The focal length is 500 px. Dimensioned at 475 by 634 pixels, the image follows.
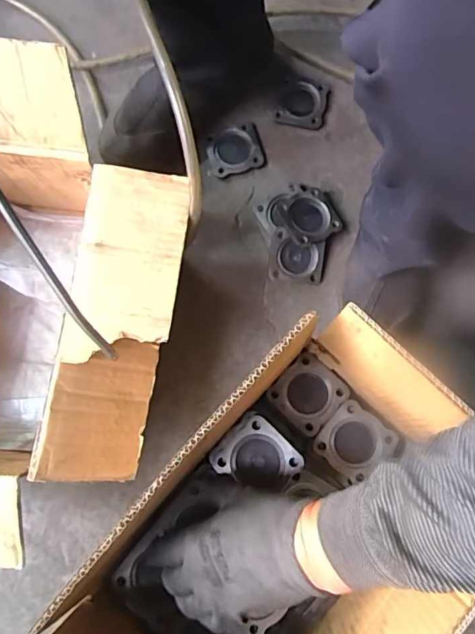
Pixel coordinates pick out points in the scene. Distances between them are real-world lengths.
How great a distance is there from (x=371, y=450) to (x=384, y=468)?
0.702ft

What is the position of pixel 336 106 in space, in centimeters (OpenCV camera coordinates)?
(13.4, -28.4, 66.8)

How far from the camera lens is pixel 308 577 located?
1.144ft

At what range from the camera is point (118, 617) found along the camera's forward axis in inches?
17.88

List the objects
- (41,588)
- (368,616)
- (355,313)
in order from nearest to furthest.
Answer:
(355,313), (368,616), (41,588)

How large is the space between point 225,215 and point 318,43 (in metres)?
0.275

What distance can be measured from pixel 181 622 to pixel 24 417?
0.999 feet

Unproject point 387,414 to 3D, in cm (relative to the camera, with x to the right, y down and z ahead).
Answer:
(14.6, 9.5, 48.1)

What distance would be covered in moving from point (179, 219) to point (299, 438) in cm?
25.9

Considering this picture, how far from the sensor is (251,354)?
2.058ft

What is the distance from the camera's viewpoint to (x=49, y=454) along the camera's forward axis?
467 mm

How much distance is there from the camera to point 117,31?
66.9cm

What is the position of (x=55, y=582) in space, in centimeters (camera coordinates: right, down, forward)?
(-21.7, 31.6, 59.3)

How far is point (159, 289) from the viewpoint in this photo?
48.5cm

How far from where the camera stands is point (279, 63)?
2.176ft

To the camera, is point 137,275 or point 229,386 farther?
point 229,386

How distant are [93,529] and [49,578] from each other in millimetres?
76

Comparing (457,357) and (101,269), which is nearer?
(101,269)

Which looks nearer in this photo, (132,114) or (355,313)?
(355,313)

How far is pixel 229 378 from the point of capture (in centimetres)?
62.6

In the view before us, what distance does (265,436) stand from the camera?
483 mm

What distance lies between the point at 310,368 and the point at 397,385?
0.133 metres

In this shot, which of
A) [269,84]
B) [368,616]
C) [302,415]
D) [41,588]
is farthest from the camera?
[269,84]
